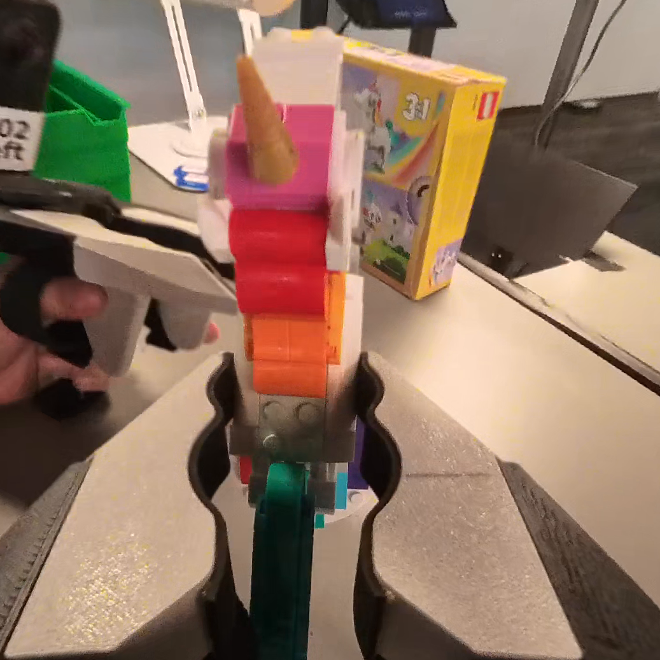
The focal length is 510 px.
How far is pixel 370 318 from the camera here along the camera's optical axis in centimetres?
37.7

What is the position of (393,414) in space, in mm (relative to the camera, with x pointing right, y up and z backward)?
(13, -18, -107)

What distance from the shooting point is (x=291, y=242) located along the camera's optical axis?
90 millimetres

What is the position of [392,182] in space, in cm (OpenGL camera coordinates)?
(4.2, 9.9, -38.0)

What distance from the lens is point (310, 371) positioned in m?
0.112

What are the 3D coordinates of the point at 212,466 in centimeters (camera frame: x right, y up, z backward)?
(-2.4, -2.8, -10.0)

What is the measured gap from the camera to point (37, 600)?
0.063m

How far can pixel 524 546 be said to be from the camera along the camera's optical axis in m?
0.075

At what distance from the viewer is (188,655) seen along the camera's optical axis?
0.064 m

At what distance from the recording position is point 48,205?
0.747 feet

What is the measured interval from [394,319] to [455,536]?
30.4 cm

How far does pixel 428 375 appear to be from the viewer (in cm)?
33.0

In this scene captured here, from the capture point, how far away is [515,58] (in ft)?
12.415
